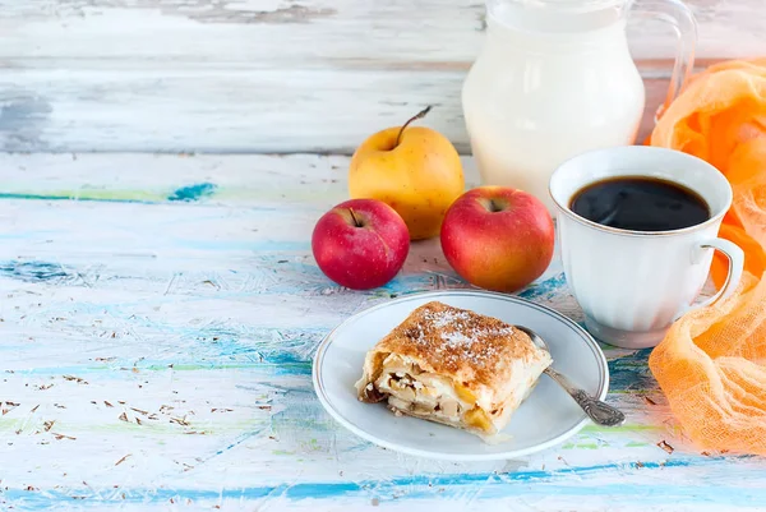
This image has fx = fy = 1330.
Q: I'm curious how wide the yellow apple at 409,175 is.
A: 3 in
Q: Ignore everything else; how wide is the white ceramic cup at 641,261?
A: 4 in
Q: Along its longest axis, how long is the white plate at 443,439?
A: 6 in
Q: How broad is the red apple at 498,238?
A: 3 in
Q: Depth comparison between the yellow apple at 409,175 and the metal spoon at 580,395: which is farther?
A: The yellow apple
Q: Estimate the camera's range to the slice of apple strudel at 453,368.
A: 29 in
